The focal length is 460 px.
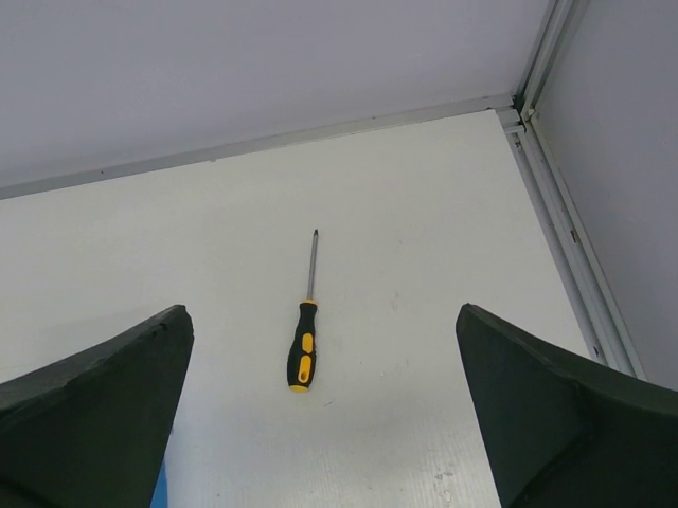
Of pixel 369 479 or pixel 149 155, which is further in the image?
pixel 149 155

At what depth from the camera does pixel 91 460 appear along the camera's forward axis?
0.09 metres

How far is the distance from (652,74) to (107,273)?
639 mm

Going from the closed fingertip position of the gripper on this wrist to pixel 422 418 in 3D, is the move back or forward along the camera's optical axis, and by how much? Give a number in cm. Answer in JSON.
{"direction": "forward", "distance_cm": 32.7}

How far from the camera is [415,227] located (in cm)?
57.1

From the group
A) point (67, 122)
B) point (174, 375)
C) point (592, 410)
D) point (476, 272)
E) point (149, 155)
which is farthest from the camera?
point (149, 155)

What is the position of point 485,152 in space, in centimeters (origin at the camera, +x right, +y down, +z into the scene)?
(19.4, -13.4, 60.9)

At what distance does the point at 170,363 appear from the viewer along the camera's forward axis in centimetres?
12.7

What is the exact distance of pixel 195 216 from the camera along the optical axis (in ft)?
1.99

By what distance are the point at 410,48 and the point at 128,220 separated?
429 mm

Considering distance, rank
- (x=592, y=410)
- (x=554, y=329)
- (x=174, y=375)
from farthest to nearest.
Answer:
(x=554, y=329)
(x=174, y=375)
(x=592, y=410)

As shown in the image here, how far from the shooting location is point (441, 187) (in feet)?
1.94

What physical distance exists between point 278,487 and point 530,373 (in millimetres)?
433

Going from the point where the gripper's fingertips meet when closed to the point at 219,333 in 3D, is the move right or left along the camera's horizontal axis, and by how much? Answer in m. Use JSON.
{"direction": "left", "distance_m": 0.136}

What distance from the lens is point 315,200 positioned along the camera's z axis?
1.967ft

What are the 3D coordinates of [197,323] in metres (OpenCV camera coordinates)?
(-0.169, 0.083, 0.541)

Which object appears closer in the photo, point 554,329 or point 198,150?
point 554,329

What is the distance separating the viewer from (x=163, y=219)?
608 mm

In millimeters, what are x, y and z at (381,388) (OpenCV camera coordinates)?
(46, 146, 493)

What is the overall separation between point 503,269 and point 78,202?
574mm

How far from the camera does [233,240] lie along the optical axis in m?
0.58

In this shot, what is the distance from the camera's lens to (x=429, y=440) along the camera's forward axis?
1.531 ft

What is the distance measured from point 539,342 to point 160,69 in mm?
547

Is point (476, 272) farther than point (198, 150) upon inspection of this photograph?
No

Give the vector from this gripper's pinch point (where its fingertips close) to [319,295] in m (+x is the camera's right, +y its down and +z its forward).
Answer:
(-0.019, 0.031, 0.394)

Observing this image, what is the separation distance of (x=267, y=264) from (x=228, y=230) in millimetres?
75

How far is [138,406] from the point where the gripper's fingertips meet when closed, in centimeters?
6.3
